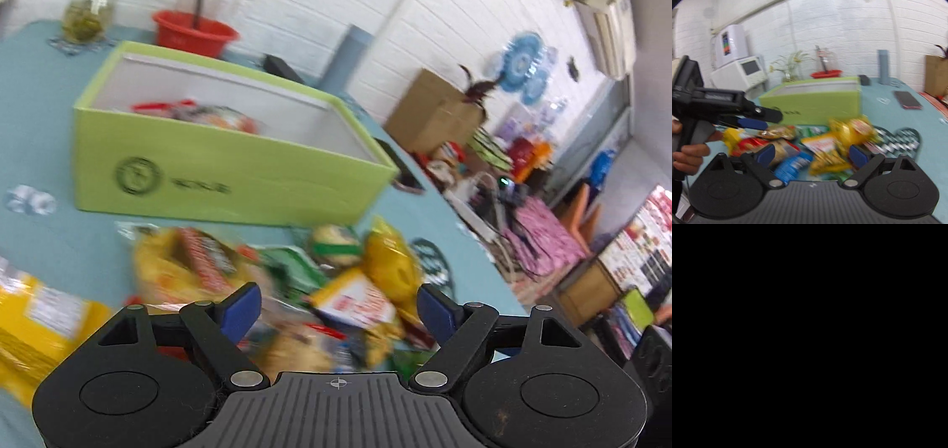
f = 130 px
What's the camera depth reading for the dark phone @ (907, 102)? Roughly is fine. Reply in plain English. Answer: In this image, the depth of the dark phone @ (907, 102) is roughly 36 centimetres.
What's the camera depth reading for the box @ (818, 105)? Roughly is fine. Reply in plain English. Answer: In this image, the depth of the box @ (818, 105) is roughly 31 centimetres.
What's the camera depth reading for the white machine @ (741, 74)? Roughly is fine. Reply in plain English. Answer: In this image, the depth of the white machine @ (741, 74) is roughly 72 centimetres.
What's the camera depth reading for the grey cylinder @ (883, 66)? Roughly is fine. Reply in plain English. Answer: In this image, the depth of the grey cylinder @ (883, 66) is roughly 56 centimetres.
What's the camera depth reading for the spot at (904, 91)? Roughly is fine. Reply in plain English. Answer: In this image, the depth of the spot at (904, 91) is roughly 44 centimetres.
